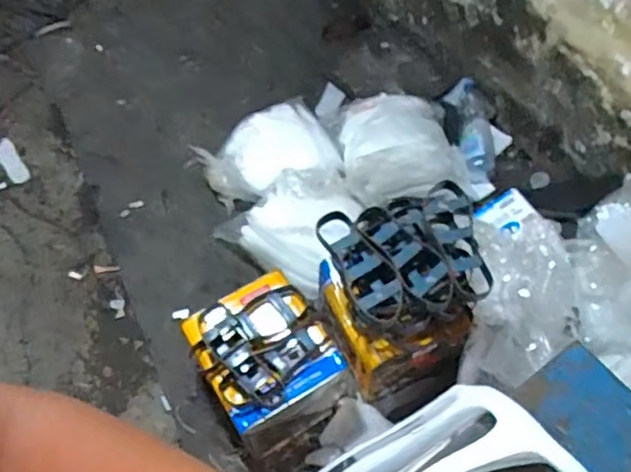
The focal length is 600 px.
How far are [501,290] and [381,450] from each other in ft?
2.178

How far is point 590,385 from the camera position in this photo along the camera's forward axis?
0.585 metres

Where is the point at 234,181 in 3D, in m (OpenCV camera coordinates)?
(-0.216, -0.147, 1.616)

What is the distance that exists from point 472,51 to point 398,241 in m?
0.816

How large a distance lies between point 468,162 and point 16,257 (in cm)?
121.1

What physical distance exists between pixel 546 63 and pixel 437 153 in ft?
1.161

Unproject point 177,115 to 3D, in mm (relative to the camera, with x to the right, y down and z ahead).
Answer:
(-432, -378, 1897)

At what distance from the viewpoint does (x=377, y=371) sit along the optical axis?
48.97 inches

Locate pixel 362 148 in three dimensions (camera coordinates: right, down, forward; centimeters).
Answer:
(11.5, -21.2, 146.6)

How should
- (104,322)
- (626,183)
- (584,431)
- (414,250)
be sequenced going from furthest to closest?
1. (104,322)
2. (626,183)
3. (414,250)
4. (584,431)

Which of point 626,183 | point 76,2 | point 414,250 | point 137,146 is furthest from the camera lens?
point 76,2

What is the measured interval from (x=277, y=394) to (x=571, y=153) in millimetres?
964

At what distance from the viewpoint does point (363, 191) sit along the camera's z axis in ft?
5.150

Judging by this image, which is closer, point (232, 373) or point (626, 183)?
point (232, 373)

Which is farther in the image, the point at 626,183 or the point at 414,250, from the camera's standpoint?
the point at 626,183

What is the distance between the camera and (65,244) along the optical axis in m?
1.593

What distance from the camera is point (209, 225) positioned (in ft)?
5.277

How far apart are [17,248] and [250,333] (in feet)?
2.591

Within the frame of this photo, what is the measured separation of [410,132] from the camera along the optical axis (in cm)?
147.1

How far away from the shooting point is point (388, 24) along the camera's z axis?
1.930 meters

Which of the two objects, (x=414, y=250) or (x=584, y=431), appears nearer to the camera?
(x=584, y=431)

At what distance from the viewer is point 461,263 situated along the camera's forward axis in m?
1.066

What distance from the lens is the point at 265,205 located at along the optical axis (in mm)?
1465
